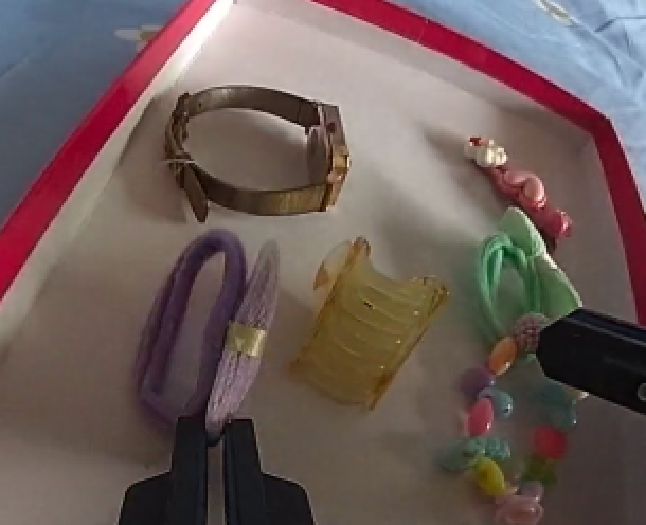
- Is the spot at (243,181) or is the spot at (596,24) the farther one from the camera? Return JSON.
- {"value": "spot at (596,24)"}
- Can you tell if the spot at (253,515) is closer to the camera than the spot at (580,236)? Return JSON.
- {"value": true}
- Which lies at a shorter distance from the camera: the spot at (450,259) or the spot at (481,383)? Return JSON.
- {"value": "spot at (481,383)"}
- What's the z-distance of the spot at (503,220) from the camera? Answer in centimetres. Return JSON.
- {"value_cm": 19.6}
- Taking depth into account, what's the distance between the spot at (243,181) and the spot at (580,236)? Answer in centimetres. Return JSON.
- {"value_cm": 15.2}
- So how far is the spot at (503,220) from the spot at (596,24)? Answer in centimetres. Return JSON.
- {"value_cm": 31.9}
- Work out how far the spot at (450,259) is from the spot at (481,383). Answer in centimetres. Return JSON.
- {"value_cm": 4.8}
